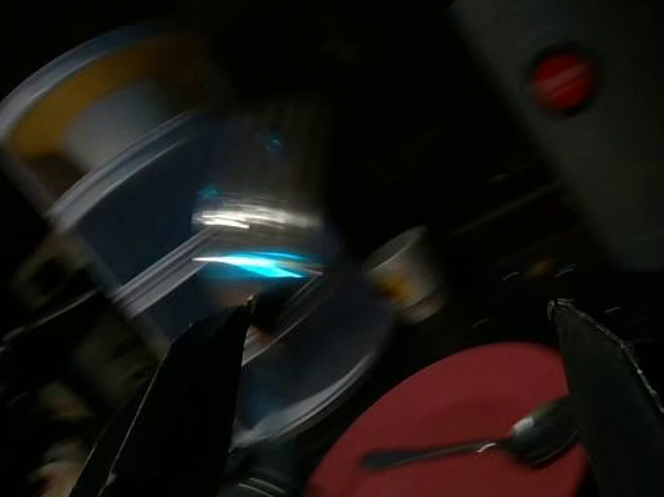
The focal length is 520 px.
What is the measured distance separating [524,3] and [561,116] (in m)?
0.077

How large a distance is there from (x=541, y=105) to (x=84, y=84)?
391 mm

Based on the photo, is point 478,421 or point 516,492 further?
point 478,421

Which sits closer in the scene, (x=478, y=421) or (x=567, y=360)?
(x=567, y=360)

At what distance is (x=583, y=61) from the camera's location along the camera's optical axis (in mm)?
312

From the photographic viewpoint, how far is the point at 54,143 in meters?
0.482

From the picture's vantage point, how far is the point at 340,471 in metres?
0.362

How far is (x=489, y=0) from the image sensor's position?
1.079ft

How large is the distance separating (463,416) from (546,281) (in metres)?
0.172

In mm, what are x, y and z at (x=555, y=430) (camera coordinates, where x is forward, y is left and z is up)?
(258, -115, -93)

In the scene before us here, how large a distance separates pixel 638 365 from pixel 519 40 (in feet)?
1.006

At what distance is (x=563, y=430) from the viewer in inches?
10.01

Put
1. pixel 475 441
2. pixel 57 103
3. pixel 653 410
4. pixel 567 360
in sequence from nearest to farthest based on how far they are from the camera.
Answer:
pixel 653 410 < pixel 567 360 < pixel 475 441 < pixel 57 103

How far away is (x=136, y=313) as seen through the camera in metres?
0.503

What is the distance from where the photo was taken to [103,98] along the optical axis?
0.477 meters

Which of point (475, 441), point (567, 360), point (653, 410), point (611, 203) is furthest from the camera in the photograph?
point (611, 203)

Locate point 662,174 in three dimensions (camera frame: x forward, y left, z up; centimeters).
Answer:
(32.7, -21.9, 5.0)

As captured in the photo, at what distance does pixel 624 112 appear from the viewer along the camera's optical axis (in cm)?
31.7

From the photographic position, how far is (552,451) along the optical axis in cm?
24.7

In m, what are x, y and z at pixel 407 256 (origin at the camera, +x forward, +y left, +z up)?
(0.528, -0.079, -0.006)

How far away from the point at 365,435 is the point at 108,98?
1.214ft

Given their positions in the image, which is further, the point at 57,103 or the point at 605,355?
the point at 57,103

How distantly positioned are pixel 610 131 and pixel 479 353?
17.4 cm
